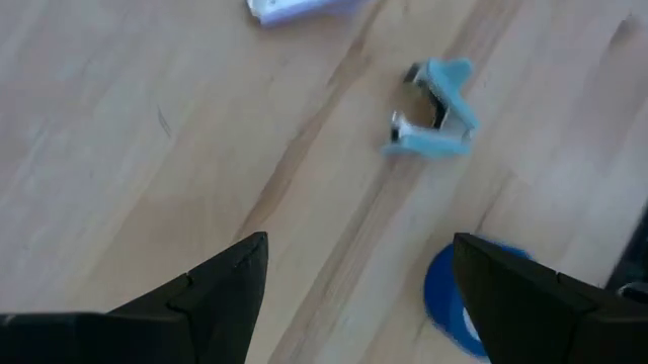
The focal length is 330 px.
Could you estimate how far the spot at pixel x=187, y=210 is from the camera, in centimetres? 15.4 centimetres.
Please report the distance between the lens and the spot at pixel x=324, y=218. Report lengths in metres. 0.171 metres.
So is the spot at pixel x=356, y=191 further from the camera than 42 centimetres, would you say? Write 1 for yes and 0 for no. 0
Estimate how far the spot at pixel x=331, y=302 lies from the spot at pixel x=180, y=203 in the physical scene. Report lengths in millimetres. 92 millimetres.
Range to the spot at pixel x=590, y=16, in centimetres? 21.0 centimetres.
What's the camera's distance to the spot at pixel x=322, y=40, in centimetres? 16.7 centimetres.
